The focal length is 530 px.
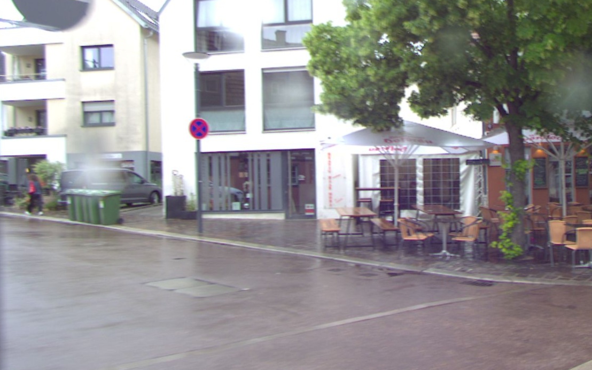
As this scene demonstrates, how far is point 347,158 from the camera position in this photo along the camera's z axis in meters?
18.2

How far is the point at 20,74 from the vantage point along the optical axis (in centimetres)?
3004

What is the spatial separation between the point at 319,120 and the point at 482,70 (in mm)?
8713

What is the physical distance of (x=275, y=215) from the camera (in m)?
18.9

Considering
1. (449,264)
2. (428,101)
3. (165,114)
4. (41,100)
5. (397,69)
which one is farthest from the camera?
(41,100)

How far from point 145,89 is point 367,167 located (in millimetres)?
15491

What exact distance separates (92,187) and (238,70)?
6791mm

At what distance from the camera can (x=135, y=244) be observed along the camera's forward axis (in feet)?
41.9

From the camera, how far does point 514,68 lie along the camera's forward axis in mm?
9070

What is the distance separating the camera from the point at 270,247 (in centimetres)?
1214

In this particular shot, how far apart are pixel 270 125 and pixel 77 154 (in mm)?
14514

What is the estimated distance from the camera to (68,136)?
29.2m

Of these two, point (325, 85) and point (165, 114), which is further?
point (165, 114)

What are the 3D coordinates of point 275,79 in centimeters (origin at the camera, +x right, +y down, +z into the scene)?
(-80, -433, 2297)

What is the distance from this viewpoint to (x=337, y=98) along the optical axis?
1083 centimetres

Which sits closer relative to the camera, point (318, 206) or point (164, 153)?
point (318, 206)

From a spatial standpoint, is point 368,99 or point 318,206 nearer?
point 368,99

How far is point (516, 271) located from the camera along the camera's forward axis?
8.34m

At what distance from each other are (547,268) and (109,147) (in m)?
24.6

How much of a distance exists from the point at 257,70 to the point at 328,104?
8.58m

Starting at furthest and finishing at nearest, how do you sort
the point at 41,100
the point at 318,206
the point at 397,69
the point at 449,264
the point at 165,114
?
the point at 41,100
the point at 165,114
the point at 318,206
the point at 397,69
the point at 449,264

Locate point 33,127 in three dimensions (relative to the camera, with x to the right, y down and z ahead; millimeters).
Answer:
(-13650, -2909, 29602)

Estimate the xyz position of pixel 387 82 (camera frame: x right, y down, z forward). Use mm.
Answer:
(1858, -2002, 10554)
